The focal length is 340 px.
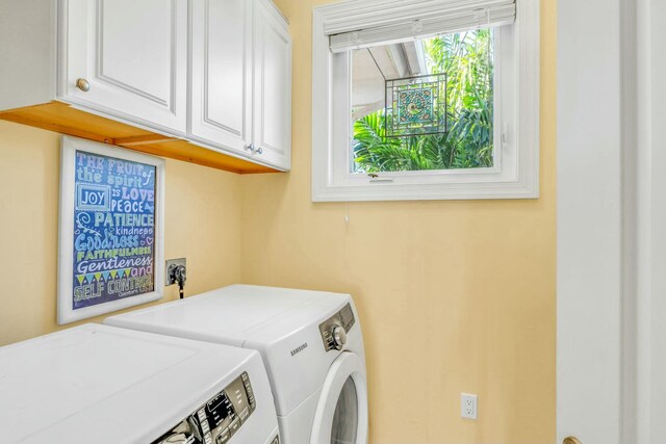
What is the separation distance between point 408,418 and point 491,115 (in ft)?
4.75

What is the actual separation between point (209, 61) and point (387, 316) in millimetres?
1288

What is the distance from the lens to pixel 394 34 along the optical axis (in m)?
1.61

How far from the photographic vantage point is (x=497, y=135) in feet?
5.01

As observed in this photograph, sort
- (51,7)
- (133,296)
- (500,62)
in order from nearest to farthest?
(51,7), (133,296), (500,62)

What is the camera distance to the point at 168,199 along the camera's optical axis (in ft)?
4.65

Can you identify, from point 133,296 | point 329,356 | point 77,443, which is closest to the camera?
point 77,443

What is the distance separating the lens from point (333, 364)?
1067 millimetres

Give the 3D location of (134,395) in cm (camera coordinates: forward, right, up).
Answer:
(58, -34, -29)

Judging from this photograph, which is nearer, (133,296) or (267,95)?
(133,296)

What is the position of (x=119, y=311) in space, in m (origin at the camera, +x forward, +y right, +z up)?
(1.21, -0.76, -0.32)

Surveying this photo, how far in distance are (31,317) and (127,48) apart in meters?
0.79

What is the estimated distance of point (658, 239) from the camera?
1.18ft

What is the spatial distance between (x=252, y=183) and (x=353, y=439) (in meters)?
1.29

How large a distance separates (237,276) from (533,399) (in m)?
1.50

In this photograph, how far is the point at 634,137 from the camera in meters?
0.39

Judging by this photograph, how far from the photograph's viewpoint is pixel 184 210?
59.2 inches

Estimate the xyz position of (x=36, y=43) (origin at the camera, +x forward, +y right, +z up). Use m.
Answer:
(0.75, -0.65, 0.39)

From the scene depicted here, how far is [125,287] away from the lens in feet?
3.97

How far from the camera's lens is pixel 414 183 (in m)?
1.59

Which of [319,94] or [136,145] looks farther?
[319,94]

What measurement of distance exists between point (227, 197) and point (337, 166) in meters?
0.60

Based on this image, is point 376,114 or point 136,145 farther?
point 376,114
